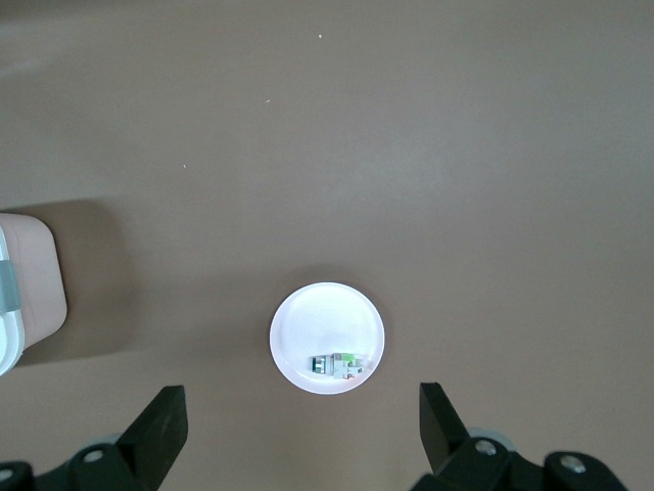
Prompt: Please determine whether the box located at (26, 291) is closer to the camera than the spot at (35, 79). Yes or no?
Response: Yes.

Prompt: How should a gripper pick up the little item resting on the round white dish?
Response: Grip it gently across its narrow sides, keeping clear of the dish's rim.

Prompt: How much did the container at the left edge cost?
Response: The photo can't tell us.

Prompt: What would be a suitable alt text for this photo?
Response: A small, partly clear object with a green patch lies on a round white dish on a plain grey-brown surface, with black gripper fingers and a pale container at the edges.

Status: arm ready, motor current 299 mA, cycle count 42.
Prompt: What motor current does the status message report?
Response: The motor current is reported as 299 mA.

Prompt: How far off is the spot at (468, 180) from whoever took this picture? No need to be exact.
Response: 63 cm.

